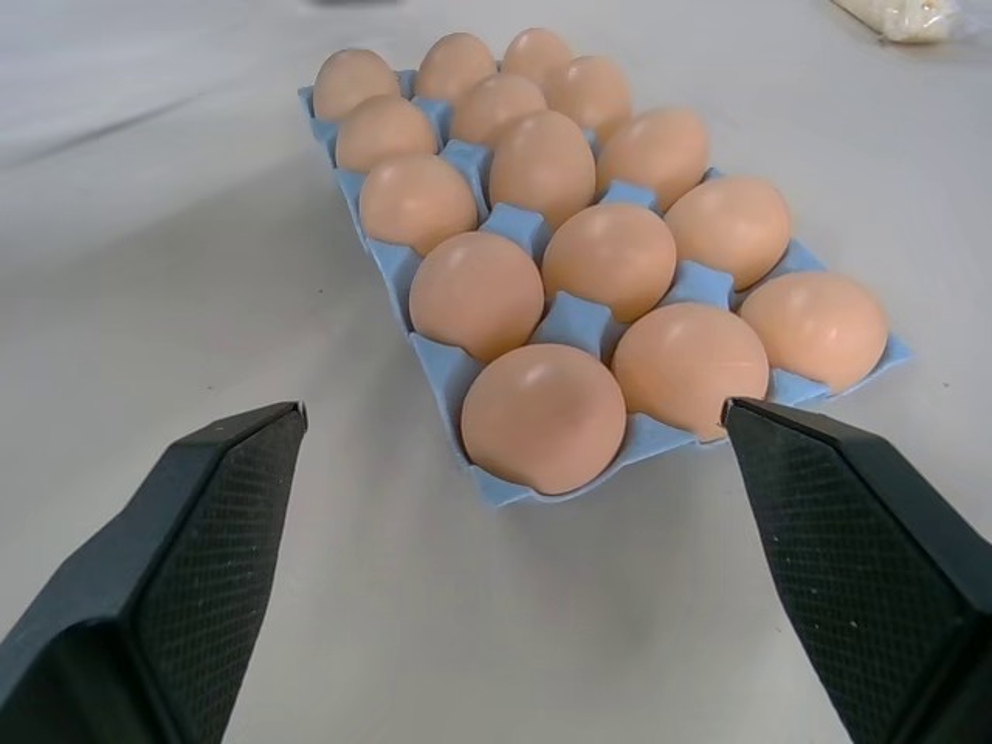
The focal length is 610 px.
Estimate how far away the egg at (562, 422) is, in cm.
16.1
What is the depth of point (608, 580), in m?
0.158
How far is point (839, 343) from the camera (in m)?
0.187
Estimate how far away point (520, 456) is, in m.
0.155
